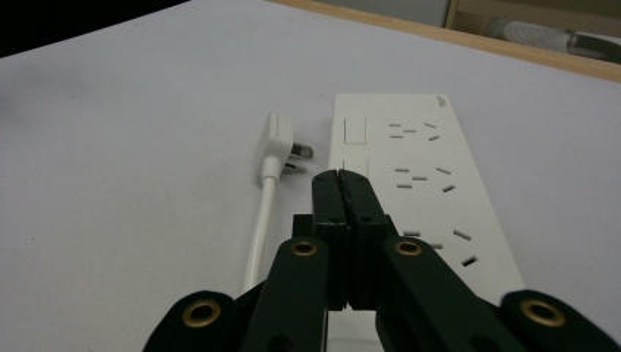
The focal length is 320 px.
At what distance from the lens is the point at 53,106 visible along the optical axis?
30.4cm

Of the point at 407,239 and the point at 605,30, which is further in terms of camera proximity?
the point at 605,30

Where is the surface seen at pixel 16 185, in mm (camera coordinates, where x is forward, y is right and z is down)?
(225, -209, 7)

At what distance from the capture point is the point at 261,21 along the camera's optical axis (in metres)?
0.442

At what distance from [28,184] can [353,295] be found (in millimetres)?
259

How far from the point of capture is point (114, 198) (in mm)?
211

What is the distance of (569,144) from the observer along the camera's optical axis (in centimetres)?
22.7

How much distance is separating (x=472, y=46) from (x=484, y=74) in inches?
4.59

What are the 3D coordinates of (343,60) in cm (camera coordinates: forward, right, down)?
(34.2, 3.6, -12.3)

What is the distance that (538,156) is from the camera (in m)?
0.220

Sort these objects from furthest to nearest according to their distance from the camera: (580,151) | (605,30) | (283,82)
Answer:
(605,30) → (283,82) → (580,151)

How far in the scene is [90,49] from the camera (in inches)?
15.92

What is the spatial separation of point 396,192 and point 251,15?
404 mm

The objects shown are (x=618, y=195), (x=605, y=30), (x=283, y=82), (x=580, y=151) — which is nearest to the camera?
(x=618, y=195)

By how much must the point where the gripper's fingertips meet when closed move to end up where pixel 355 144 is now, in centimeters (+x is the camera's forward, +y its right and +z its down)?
(8.7, 1.9, -2.6)

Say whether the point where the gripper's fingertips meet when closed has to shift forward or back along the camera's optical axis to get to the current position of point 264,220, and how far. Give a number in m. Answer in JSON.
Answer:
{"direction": "forward", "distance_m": 0.050}

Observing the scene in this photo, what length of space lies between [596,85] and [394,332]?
33.9cm

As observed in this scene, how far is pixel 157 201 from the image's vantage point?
0.207 metres

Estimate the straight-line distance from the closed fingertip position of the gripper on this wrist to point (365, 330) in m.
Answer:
0.052

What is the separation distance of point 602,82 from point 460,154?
0.691ft

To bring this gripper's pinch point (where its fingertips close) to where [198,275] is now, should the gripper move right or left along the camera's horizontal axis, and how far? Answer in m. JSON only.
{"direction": "left", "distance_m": 0.067}

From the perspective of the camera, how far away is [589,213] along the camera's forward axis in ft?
0.600

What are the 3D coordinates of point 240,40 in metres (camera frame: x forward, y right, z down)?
(0.397, -0.086, -0.169)

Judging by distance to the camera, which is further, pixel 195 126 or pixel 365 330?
pixel 195 126

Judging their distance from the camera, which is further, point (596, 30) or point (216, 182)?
point (596, 30)

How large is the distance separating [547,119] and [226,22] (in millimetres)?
401

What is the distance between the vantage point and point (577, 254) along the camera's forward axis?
0.165m
